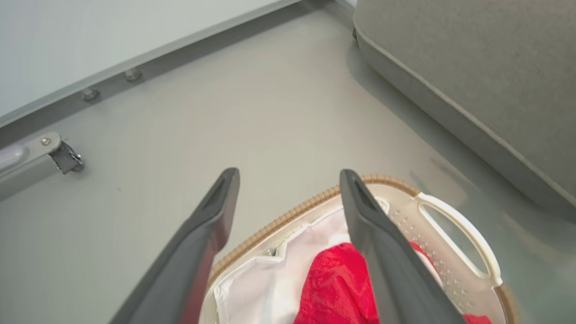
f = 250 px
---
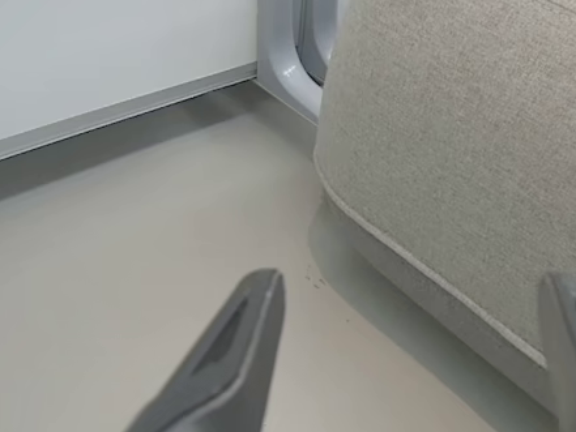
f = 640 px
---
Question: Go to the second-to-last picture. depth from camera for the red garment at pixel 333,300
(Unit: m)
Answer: 0.274 meters

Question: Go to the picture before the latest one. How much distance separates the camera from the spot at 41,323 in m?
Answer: 0.358 meters

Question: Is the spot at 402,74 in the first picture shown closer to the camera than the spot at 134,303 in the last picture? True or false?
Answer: true

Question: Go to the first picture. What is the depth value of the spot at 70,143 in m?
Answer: 0.513 meters

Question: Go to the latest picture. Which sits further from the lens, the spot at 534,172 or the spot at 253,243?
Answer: the spot at 253,243

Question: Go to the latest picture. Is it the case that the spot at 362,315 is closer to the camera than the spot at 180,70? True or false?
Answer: true

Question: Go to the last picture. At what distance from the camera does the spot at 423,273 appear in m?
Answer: 0.484 meters

